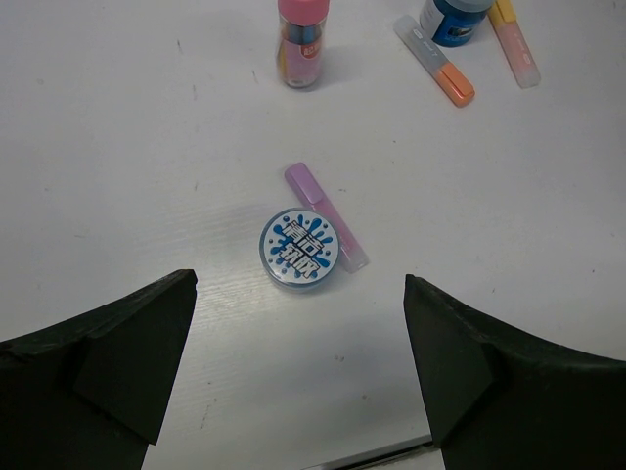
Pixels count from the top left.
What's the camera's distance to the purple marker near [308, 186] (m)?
It's about 0.366 metres away.
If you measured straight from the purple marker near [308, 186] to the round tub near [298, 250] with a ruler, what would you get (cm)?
~8.9 centimetres
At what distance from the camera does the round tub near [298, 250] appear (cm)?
29.9 centimetres.
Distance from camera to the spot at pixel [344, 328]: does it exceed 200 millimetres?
Yes
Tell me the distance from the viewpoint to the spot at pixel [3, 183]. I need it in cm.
Depth: 36.1 centimetres.
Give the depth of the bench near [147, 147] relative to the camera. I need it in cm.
It's roughly 37.8 centimetres from the lens.
